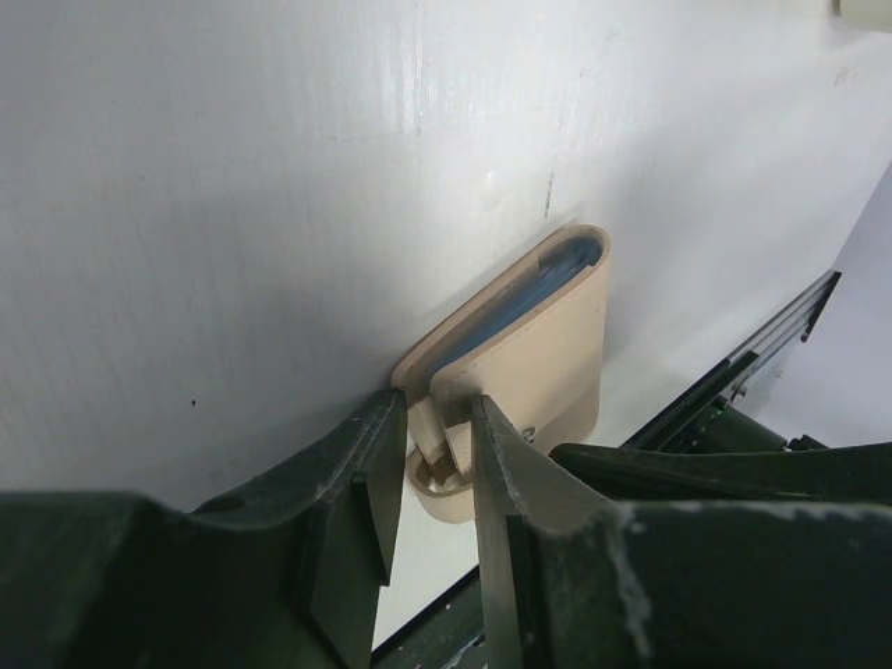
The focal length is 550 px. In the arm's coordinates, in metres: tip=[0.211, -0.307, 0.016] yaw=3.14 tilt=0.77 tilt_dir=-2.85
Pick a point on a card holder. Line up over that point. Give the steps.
Card holder: at (537, 350)
Where the gripper would land: (435, 399)
Error right in the picture ≈ 0.032 m
Error up in the picture ≈ 0.004 m
Picture right, in the arm's axes = (cos(yaw), sin(yaw)) = (cos(3.14), sin(3.14)) = (-1.000, 0.002)
Picture up, in the arm's axes = (-sin(yaw), cos(yaw)) = (-0.002, -1.000)
Move = error right * picture right + error up * picture up = 0.032 * (-1.000, 0.002) + 0.004 * (-0.002, -1.000) = (-0.032, -0.004) m
Target = tip + move = (0.211, -0.307) + (-0.032, -0.004) = (0.179, -0.311) m
Length of the move = sqrt((-0.032)^2 + (-0.004)^2) = 0.032 m
Lined up to begin with (within 0.02 m)? 0.032 >= 0.02, so no
